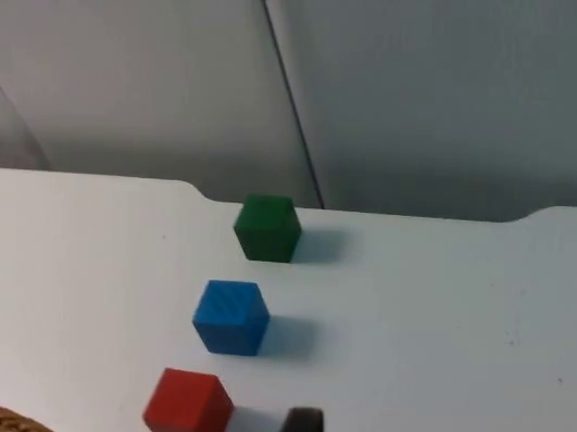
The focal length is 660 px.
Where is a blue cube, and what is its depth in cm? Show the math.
Position in the image: (230, 319)
Edge pixels: (194, 314), (269, 321)
Apparent size = √((269 − 194)² + (321 − 314)²) = 75 px
Actual size ≈ 7.4 cm
Depth = focal length × actual size / apparent size = 660 × 7.4 / 75 = 65.1 cm
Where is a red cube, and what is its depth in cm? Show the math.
Position in the image: (189, 409)
Edge pixels: (152, 395), (225, 425)
Apparent size = √((225 − 152)² + (425 − 395)²) = 79 px
Actual size ≈ 6.6 cm
Depth = focal length × actual size / apparent size = 660 × 6.6 / 79 = 55.1 cm
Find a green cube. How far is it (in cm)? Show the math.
Position in the image: (266, 227)
Edge pixels: (235, 225), (300, 231)
Apparent size = √((300 − 235)² + (231 − 225)²) = 65 px
Actual size ≈ 7.1 cm
Depth = focal length × actual size / apparent size = 660 × 7.1 / 65 = 72.1 cm
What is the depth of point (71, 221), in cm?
80.3
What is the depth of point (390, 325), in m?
0.625
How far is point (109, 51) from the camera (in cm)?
75.6
